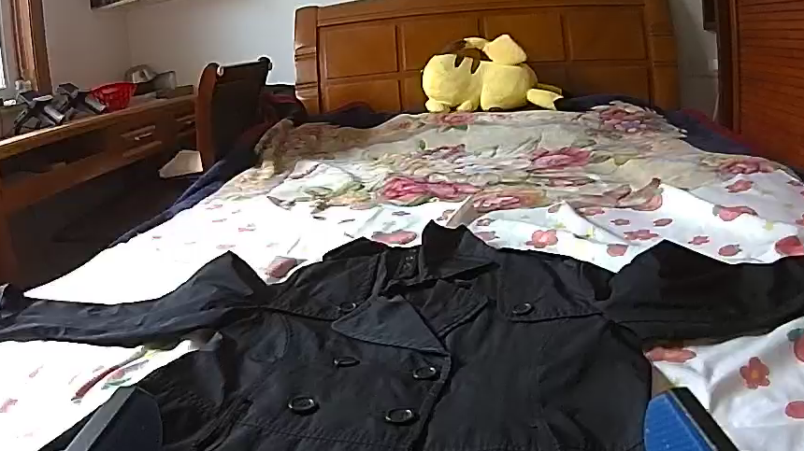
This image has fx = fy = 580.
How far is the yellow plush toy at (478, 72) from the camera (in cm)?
192.3
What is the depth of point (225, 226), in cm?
110.7
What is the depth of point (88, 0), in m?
2.05
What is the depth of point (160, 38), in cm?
231.0
